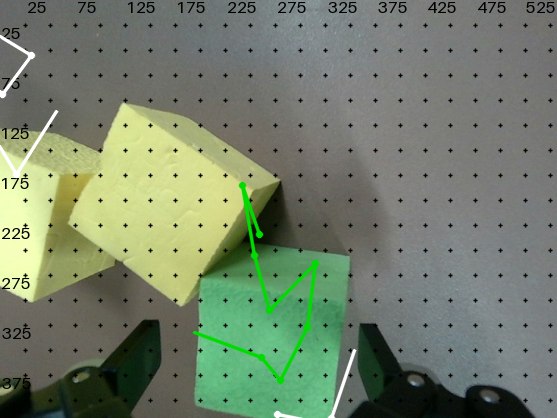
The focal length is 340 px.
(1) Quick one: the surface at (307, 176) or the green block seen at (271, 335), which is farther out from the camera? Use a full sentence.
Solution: Ranking the green block seen at (271, 335) and the surface at (307, 176) by depth, the farther comes out as the surface at (307, 176).
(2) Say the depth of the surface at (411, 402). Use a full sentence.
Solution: From the viewpoint of this photo, the surface at (411, 402) is 0.094 m away.
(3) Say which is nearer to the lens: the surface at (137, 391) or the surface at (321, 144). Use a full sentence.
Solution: Out of the surface at (137, 391) and the surface at (321, 144), closest to the camera is the surface at (137, 391).
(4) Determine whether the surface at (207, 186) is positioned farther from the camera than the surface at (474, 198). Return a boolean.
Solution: False
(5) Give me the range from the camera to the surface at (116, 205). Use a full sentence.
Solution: The z-distance from the camera to the surface at (116, 205) is 0.140 m.
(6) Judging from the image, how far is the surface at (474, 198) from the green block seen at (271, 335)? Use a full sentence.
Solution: The vector from the surface at (474, 198) to the green block seen at (271, 335) has a length of 0.121 m.
